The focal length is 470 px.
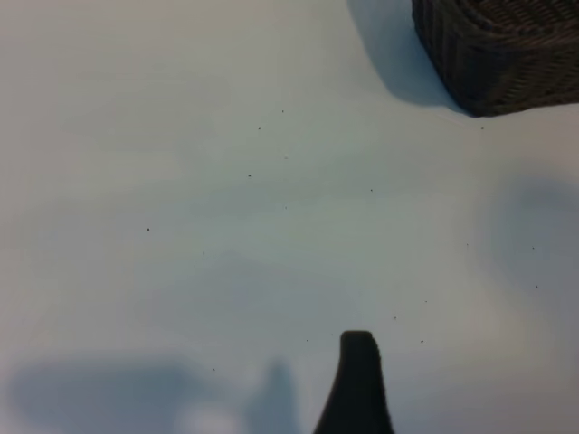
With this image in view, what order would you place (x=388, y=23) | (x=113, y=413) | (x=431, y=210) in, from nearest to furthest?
(x=113, y=413) < (x=431, y=210) < (x=388, y=23)

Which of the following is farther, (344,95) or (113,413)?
(344,95)

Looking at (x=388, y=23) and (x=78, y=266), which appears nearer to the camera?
(x=78, y=266)

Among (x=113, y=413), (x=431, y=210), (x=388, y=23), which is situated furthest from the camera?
(x=388, y=23)

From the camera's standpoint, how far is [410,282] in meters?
0.275

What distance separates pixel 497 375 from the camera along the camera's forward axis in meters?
0.250

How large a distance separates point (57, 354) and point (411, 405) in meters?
0.187

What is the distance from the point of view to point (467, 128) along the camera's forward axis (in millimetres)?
336

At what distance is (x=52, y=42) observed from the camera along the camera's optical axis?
36.8 centimetres

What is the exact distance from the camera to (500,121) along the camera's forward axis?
1.119 feet

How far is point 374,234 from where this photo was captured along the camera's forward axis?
0.290m

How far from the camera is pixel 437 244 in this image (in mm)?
288

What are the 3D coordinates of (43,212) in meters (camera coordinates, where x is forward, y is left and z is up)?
(0.292, 0.156, -0.004)

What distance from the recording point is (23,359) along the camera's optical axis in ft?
0.813

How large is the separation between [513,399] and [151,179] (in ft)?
0.807

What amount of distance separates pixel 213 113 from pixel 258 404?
19.7 centimetres

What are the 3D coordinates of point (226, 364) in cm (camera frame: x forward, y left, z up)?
(24.9, 3.6, -8.5)

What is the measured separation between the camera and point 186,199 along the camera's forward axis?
0.299m

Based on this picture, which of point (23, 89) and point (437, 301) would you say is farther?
point (23, 89)

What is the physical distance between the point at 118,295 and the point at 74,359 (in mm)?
39

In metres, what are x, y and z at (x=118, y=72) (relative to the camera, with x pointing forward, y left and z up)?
(0.353, 0.133, 0.100)

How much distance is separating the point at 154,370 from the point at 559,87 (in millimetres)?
319

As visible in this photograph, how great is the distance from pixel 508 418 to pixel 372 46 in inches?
10.88
